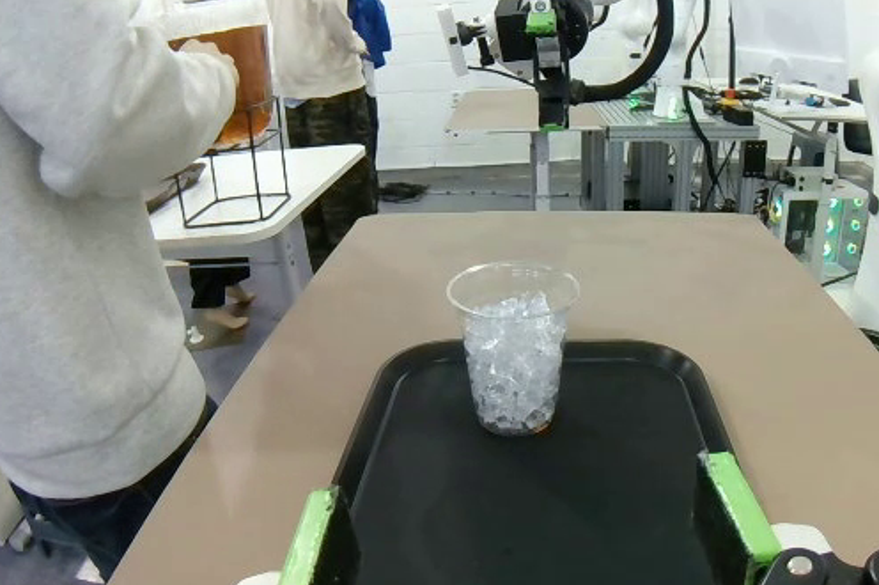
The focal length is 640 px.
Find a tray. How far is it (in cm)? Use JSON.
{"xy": [534, 564], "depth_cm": 34.9}
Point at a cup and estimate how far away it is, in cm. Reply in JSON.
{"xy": [509, 364], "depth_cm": 42.5}
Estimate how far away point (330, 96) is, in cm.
212.5
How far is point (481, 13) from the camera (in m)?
3.51
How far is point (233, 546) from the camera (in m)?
0.36
